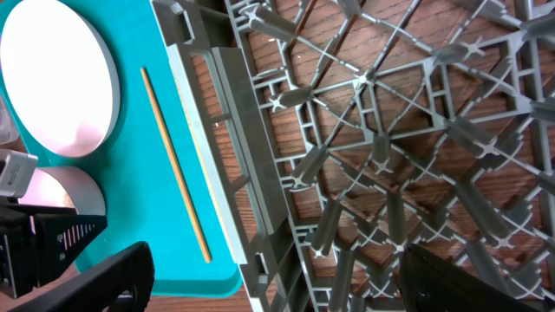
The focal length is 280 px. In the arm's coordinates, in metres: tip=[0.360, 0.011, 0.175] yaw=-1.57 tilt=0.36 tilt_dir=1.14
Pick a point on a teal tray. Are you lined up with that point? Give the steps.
Teal tray: pixel (127, 165)
Where the gripper would land: (337, 145)
Offset right in the image ≈ -0.262 m
Offset up in the image ≈ -0.055 m
Image right, in the arm's axes = (cos(yaw), sin(yaw)) = (cos(-1.57), sin(-1.57)) = (0.001, -1.000)
Image up, in the arm's axes = (-sin(yaw), cos(yaw)) = (1.000, 0.001)
Move = offset right × image right + offset up × image up = -0.262 × (0.001, -1.000) + (-0.055) × (1.000, 0.001) = (-0.055, 0.262) m
Target = tip + move = (0.360, 0.011) + (-0.055, 0.262) = (0.305, 0.273) m
Distance to move = √((-0.055)² + 0.262²) = 0.268 m
Lined up (within 0.02 m)? 0.268 ≥ 0.02, so no
